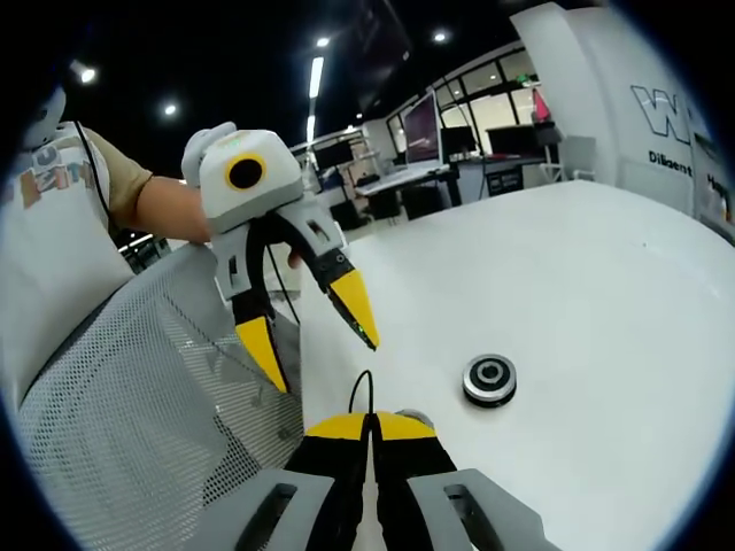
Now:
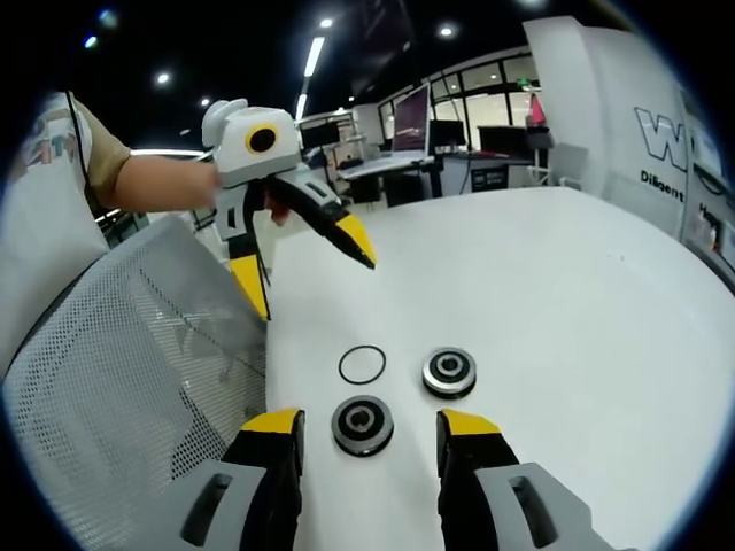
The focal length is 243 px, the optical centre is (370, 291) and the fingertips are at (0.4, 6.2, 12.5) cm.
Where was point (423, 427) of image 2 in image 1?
[465, 437]
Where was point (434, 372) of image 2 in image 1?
[475, 381]
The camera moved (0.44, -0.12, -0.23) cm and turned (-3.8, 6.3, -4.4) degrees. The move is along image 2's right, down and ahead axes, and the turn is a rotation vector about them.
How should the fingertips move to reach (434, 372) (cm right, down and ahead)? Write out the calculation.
Match in image 1: (475, 381)
Lens distortion: too large to triangulate
Depth ~ 16.9 cm
Right of the camera ~ 4.7 cm
Down from the camera ~ 6.1 cm
From the fingertips = (right, down, depth) - fingertips = (4.7, 6.1, 16.9) - (0.4, 6.2, 12.5) = (4.3, -0.1, 4.4) cm
Between the fingers? no
